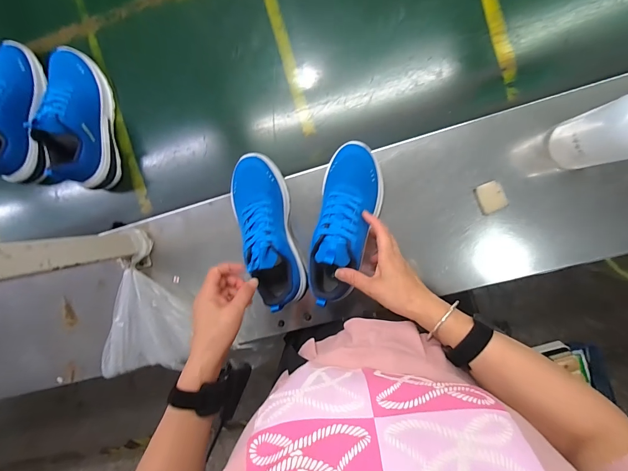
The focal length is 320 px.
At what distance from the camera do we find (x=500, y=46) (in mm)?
530

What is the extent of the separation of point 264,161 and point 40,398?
1.75 meters

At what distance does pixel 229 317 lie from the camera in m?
0.39

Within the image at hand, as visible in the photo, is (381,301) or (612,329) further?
(612,329)

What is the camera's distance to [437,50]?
0.55 m

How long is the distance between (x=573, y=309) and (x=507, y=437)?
1300 millimetres

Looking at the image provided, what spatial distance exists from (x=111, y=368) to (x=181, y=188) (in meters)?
0.37

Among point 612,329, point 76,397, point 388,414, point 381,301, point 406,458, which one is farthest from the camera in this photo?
point 76,397

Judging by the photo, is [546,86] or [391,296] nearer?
[391,296]

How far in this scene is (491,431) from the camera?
22.3 cm

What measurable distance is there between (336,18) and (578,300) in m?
1.30

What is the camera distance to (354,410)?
25.2 cm

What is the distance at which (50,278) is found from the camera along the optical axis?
646mm

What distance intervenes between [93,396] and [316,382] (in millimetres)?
1768

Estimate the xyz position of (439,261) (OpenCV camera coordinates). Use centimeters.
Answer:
(21.1, 4.3, 54.2)

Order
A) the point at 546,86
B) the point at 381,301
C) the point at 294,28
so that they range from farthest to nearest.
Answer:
1. the point at 294,28
2. the point at 546,86
3. the point at 381,301

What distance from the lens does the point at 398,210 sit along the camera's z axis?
21.43 inches

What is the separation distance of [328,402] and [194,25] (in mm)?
642

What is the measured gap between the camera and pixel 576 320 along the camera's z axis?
3.950ft

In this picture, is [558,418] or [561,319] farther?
[561,319]

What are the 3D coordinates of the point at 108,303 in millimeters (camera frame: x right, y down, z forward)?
(-385, 128, 604)

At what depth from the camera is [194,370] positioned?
36.8cm

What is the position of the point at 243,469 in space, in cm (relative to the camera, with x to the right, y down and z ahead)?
(-5.0, 16.6, 22.8)
